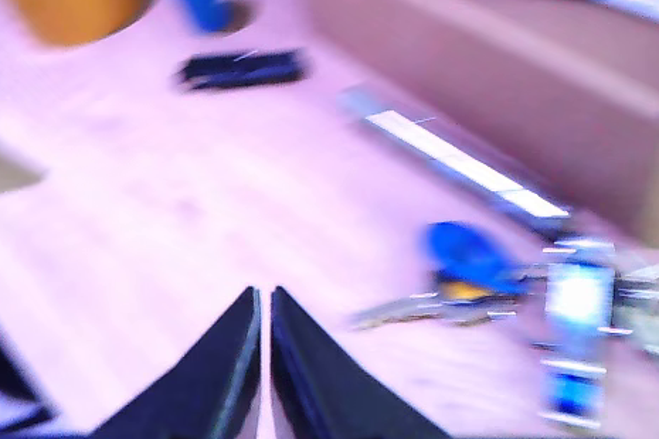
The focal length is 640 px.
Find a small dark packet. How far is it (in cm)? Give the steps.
Position in the image: (250, 68)
Opposite edges: (179, 75), (300, 63)
Size in the image = sqrt((300 - 179)^2 + (75 - 63)^2) = 122 px
Real size: about 6.9 cm
Distance = focal length * real size / size in the image = 640 * 6.9 / 122 = 36.2 cm
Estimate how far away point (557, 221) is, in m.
0.242
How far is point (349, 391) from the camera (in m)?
0.088
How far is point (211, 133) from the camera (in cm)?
33.6
